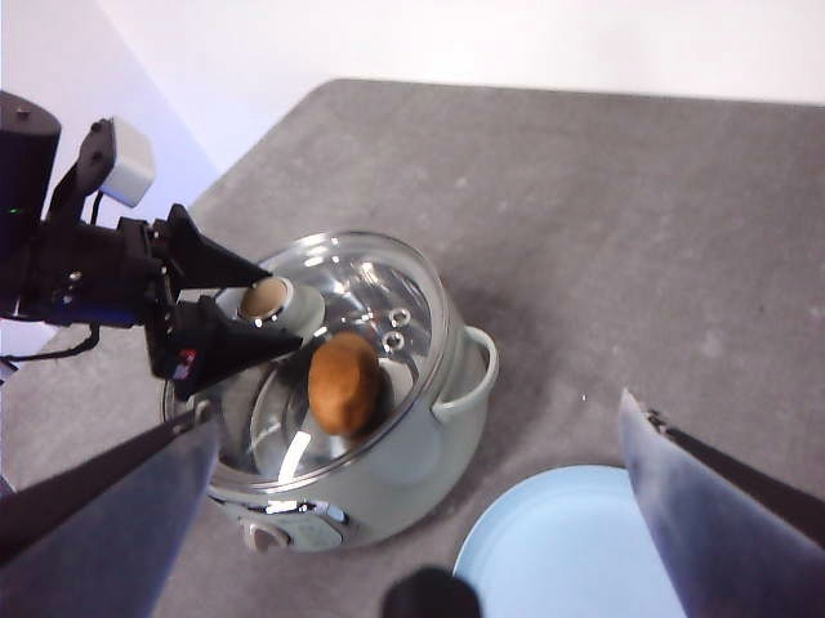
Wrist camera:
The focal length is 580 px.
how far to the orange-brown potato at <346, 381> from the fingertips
~13.0 in.
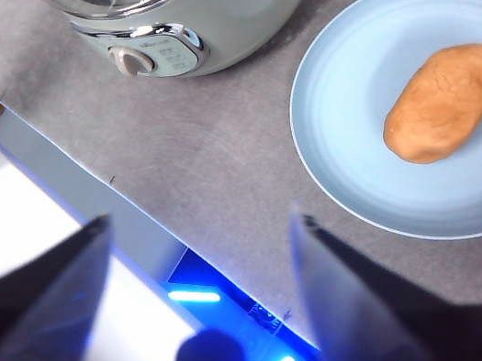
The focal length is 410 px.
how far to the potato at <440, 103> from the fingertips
~8.2 in.
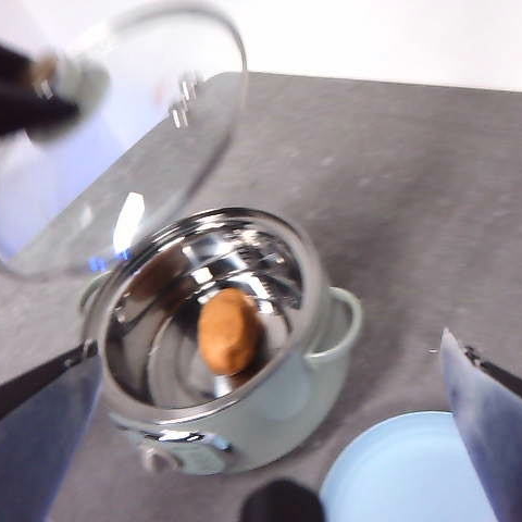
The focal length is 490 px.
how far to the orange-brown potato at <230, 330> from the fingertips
~12.8 in.
